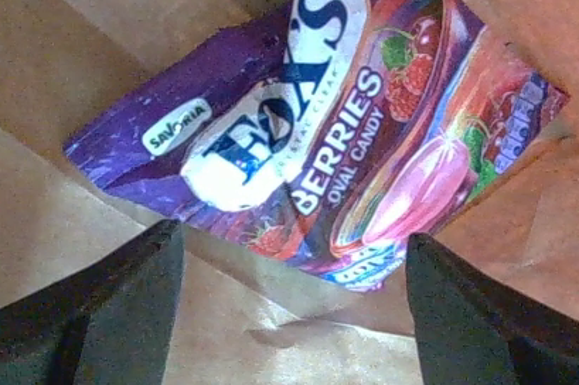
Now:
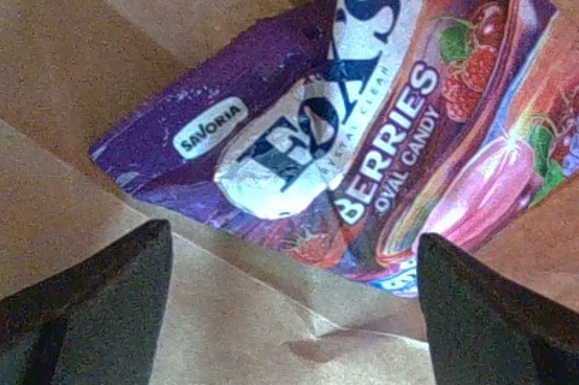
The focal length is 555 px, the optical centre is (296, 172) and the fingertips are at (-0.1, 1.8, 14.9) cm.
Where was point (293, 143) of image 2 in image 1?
[253, 139]
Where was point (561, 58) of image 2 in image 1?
[489, 67]
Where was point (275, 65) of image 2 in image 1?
[236, 69]
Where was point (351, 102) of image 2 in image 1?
[305, 101]
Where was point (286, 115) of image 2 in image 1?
[247, 113]
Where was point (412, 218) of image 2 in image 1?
[362, 210]
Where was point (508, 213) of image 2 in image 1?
[448, 206]
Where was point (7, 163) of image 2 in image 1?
out of view
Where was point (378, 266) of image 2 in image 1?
[332, 257]
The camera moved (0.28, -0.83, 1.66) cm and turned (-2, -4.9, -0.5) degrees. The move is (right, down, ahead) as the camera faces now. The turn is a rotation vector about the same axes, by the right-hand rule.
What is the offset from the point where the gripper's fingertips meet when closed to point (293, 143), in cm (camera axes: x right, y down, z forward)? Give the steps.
Same point in image 1: (253, 139)
Lens distortion: small
With the camera's turn undone = (253, 139) rotated by (2, 4.9, 0.5) degrees = (301, 119)
Shift in y = 119 - 143 = -24 px
Pixels from centre = 119 - 172 = -53 px
Depth = (focal length · move down - pixels from centre · move ahead) / shift = (555 · (-0.83) - (-53) · 1.66) / (-24) = (-460.65 - (-87.98)) / (-24) = -372.67 / (-24) = 15.5 cm
Right of the camera = (x - centre x) · depth / focal length = (293 - 296) · 15.5 / 555 = -0.1 cm
Down from the camera = (y - centre y) · depth / focal length = (143 - 172) · 15.5 / 555 = -0.8 cm
Offset = (right, down, depth) - fingertips = (-0.1, -0.8, 15.5) - (-0.1, 1.8, 14.9) = (0.0, -2.6, 0.6) cm
Between the fingers? no
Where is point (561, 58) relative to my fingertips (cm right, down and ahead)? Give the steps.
Same point in image 1: (489, 67)
Lens distortion: small, but the point shifts too little to triangulate reliably
Depth ≈ 17.3 cm
Right of the camera = (x - centre x) · depth / focal length = (561 - 296) · 17.3 / 555 = 8.3 cm
Down from the camera = (y - centre y) · depth / focal length = (58 - 172) · 17.3 / 555 = -3.6 cm
Offset = (right, down, depth) - fingertips = (8.3, -3.6, 17.3) - (-0.1, 1.8, 14.9) = (8.4, -5.4, 2.4) cm
Between the fingers? no
